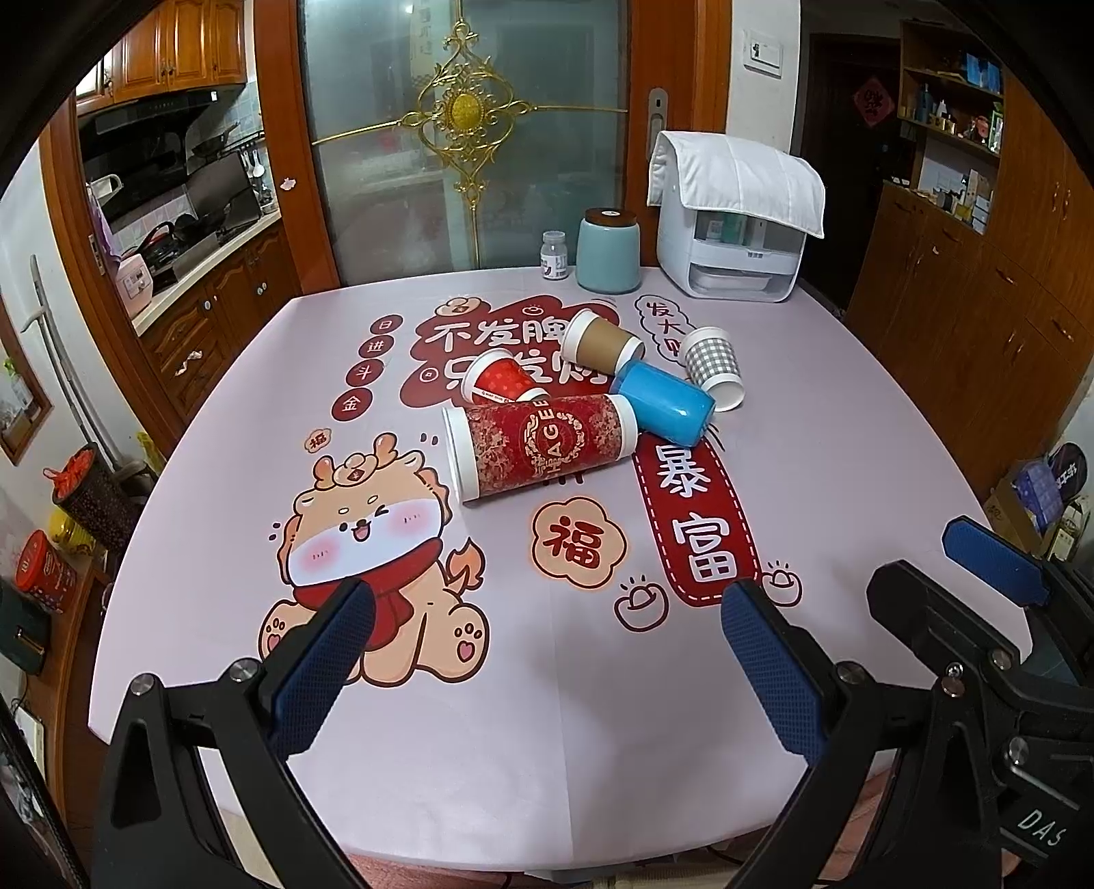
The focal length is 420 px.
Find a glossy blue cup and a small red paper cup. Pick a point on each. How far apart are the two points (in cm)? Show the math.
Glossy blue cup: at (674, 409), depth ≈ 40.9 cm
Small red paper cup: at (496, 377), depth ≈ 42.7 cm
Offset in the image plane ≈ 18.5 cm
Depth offset = 42.7 - 40.9 = 1.8 cm
Total distance = √(offset in the image plane² + depth offset²) = √(18.5² + 1.8²) = 18.6 cm
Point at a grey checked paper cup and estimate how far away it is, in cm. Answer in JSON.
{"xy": [708, 356], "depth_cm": 45.8}
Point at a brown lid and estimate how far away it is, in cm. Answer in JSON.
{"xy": [609, 217], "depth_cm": 60.9}
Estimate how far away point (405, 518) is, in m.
0.382
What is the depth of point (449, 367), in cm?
54.2
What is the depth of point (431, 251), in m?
0.785
